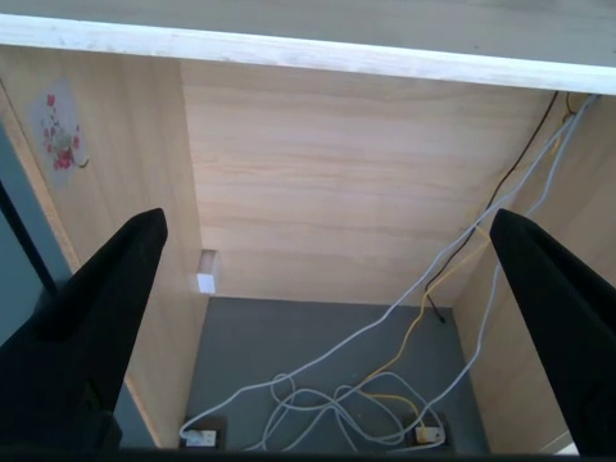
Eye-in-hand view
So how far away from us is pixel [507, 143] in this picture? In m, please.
0.983 metres

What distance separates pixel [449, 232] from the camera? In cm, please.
118.1 centimetres

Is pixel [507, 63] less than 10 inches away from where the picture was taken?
Yes

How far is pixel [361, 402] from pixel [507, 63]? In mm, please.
1137 millimetres

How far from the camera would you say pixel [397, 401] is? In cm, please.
121.1 centimetres

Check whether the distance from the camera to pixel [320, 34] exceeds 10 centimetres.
Yes

